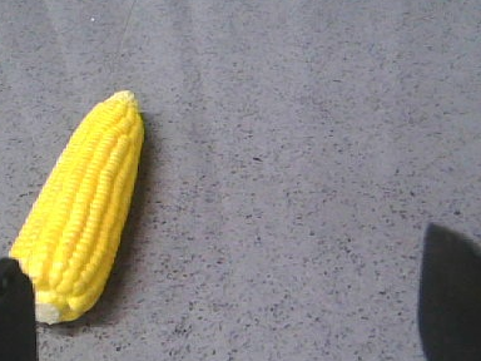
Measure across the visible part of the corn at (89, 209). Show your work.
Actual span ~ 4.7 cm
Opposite edges: (44, 186), (121, 225)
Apparent span = sqrt((121 - 44)**2 + (225 - 186)**2) = 86 px
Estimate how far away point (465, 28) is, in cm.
50.7
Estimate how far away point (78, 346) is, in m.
0.309
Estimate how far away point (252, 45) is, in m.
0.525
